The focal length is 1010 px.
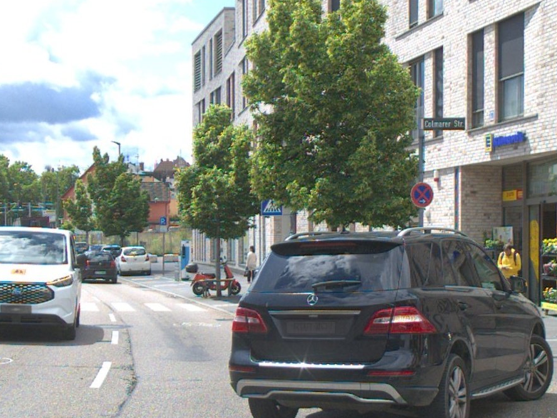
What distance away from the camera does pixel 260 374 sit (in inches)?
326

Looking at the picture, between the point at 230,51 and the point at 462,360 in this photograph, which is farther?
the point at 230,51

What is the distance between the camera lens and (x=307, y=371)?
806 centimetres

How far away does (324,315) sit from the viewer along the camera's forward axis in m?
8.15

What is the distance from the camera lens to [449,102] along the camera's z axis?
29.1 meters

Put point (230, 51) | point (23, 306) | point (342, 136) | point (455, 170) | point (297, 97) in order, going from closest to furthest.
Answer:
point (23, 306) < point (342, 136) < point (297, 97) < point (455, 170) < point (230, 51)

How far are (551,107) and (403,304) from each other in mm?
16976

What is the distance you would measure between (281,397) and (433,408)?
49.5 inches

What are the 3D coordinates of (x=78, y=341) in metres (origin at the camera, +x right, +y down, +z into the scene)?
(-3.54, 2.23, 17.74)

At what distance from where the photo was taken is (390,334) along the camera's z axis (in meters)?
7.92

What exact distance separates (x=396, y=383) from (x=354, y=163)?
394 inches

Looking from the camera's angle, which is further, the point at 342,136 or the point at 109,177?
the point at 109,177

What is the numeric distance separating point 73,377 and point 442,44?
19557 mm

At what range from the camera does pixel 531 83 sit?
975 inches

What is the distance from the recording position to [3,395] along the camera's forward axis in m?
11.0

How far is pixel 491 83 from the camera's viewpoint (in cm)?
2678

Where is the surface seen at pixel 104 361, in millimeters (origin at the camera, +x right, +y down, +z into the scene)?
(-2562, 2130, 14707)

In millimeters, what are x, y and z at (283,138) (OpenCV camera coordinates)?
(97, -1354, 20393)

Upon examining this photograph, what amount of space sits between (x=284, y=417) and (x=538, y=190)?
2096cm

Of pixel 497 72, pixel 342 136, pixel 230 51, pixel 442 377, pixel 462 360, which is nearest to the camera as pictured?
pixel 442 377

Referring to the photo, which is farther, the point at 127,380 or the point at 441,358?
the point at 127,380

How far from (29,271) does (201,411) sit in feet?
27.0

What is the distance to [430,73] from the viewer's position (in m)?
30.6
